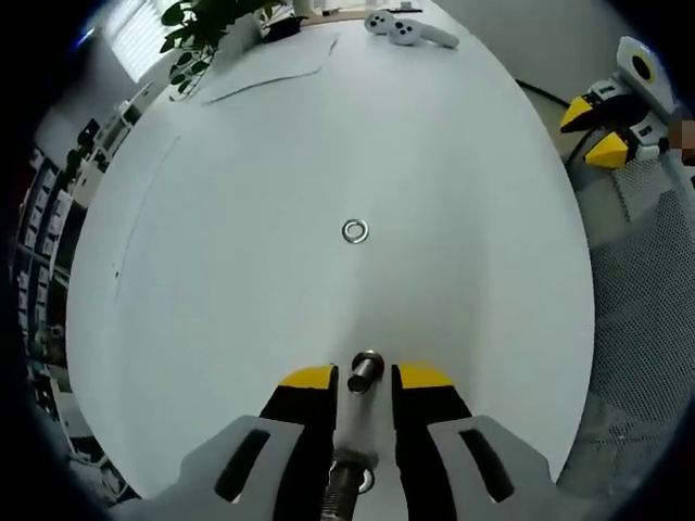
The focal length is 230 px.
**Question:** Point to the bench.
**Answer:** (217, 271)

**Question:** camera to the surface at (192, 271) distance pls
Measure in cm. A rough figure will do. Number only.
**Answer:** 18

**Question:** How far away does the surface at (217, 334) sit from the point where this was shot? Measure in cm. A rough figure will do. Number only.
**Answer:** 16

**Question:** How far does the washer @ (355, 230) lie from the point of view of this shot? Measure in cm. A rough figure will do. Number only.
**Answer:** 17

